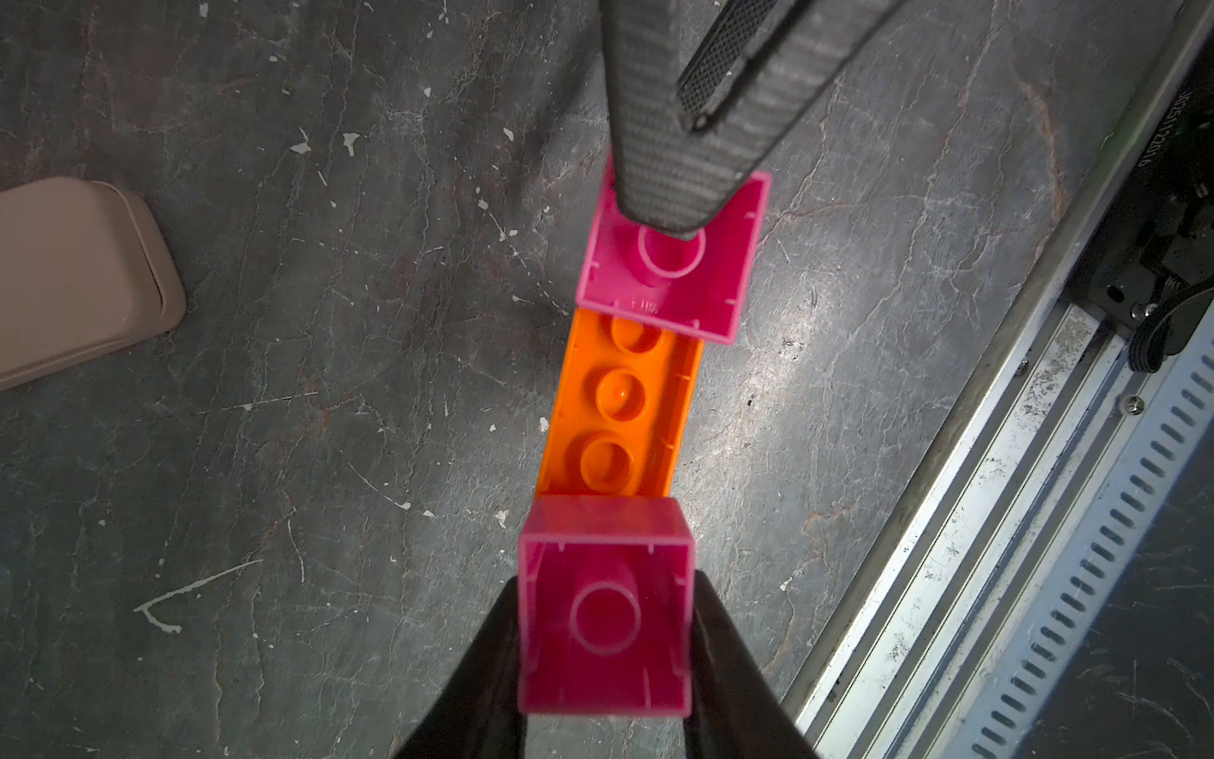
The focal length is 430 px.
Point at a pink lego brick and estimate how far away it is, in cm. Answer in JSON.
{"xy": [659, 280], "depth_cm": 8.4}
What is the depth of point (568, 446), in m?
0.097
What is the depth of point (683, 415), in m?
0.097
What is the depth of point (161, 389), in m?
0.215
